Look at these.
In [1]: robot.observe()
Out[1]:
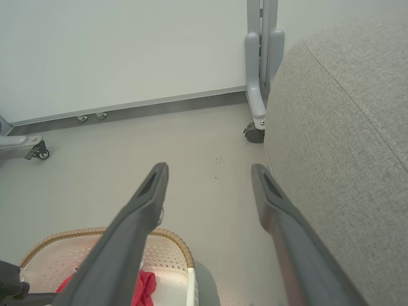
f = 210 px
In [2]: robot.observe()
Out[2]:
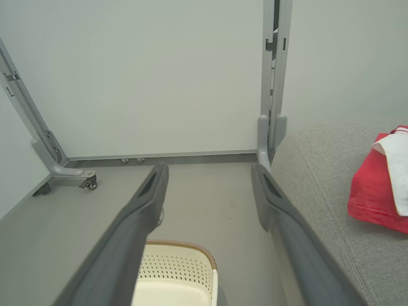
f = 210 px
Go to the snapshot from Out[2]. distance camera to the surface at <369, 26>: 614 mm
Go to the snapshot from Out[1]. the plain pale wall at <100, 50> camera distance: 595 mm
